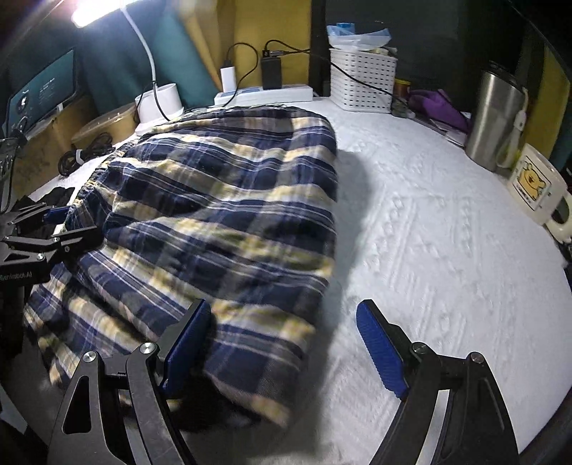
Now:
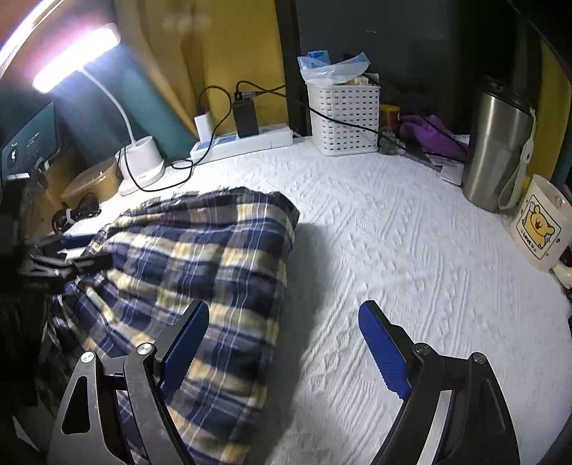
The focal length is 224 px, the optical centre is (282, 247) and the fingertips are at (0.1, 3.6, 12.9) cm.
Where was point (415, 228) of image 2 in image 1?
[430, 165]
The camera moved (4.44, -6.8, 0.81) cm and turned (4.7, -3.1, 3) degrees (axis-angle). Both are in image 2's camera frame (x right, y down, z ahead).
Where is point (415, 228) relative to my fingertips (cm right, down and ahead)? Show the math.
Match in image 1: (430, 165)
Lens distortion: too large to triangulate
Estimated depth ≈ 19.5 cm
Right of the camera ≈ 13.4 cm
Down from the camera ≈ -1.9 cm
From the fingertips = (right, down, depth) − fingertips = (13.4, -1.9, 19.5) − (0.1, 3.6, 12.9) = (13.3, -5.5, 6.6) cm
If I closed now, would that point be between the fingertips? no
